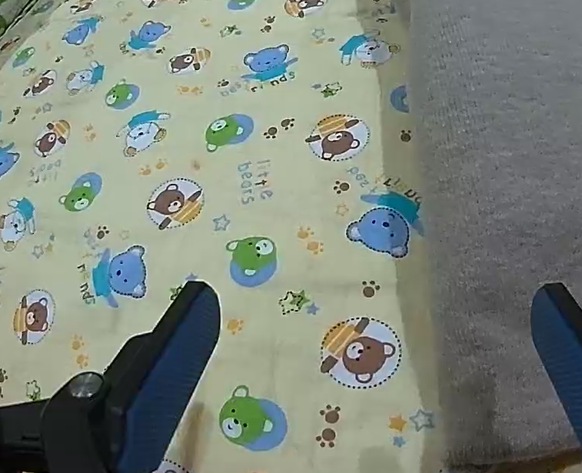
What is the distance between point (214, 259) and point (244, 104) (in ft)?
0.326

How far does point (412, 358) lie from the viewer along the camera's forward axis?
0.596 feet

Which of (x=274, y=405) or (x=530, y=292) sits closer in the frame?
(x=530, y=292)

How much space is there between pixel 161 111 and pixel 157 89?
22mm

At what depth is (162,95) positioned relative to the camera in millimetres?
290

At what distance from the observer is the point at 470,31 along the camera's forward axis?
0.187 metres

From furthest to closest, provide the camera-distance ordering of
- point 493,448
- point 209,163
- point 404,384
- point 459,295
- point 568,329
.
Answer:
point 209,163
point 404,384
point 459,295
point 493,448
point 568,329

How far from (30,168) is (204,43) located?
0.491 feet

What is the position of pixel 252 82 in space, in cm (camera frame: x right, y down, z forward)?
(-2.5, -9.2, 27.8)

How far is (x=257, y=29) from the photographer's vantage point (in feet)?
1.006

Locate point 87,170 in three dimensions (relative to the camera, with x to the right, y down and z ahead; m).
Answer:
(-0.125, -0.036, 0.270)

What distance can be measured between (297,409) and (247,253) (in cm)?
7.6

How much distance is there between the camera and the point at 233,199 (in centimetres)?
24.0

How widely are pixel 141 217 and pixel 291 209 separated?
8.2cm

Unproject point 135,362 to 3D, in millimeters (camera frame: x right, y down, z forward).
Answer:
(-32, 26, 91)

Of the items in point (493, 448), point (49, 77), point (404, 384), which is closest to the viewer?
point (493, 448)

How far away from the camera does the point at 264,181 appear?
242 millimetres

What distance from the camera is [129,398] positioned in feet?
0.267

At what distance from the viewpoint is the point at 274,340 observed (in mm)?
198

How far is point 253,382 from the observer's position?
189 mm

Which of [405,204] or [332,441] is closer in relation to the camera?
[332,441]

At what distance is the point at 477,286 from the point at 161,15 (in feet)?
1.040

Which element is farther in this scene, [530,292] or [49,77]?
[49,77]
